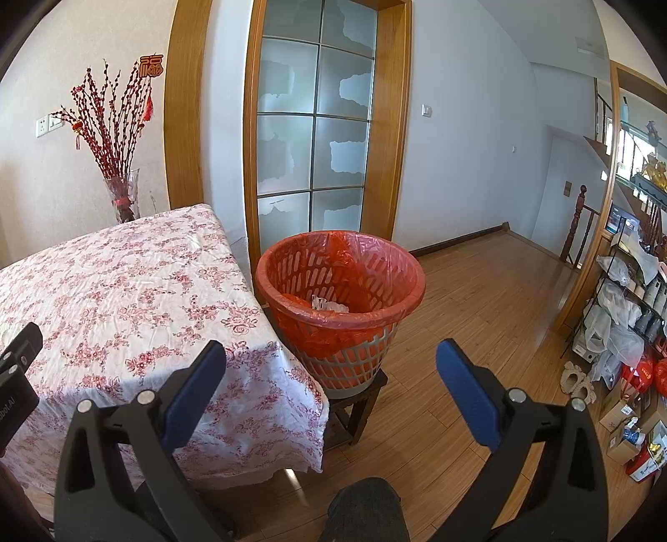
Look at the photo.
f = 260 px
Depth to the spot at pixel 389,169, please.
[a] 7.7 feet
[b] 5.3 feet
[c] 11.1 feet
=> b
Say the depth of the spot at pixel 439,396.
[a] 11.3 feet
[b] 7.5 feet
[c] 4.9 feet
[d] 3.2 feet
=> d
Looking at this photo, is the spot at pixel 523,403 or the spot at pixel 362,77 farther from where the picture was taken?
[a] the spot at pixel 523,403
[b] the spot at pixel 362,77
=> b
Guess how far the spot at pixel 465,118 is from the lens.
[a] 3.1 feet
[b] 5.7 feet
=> b
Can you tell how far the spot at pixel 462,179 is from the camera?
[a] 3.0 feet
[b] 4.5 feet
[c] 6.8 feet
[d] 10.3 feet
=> c
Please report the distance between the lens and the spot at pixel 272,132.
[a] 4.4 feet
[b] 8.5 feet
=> a
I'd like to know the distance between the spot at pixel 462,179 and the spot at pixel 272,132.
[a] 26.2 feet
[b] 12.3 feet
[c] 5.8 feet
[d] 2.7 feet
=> c
